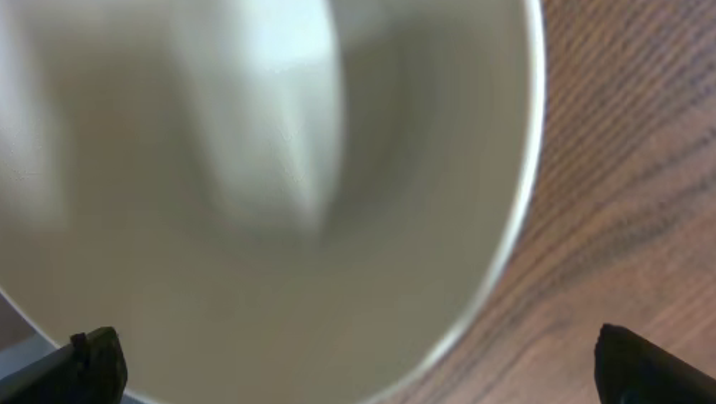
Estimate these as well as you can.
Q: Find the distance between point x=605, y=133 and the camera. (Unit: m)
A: 0.13
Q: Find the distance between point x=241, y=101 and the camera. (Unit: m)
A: 0.17
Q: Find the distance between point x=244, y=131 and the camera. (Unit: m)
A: 0.17
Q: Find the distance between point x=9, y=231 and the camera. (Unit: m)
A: 0.14
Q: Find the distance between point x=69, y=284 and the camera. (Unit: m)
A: 0.14
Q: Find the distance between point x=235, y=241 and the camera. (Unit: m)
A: 0.18
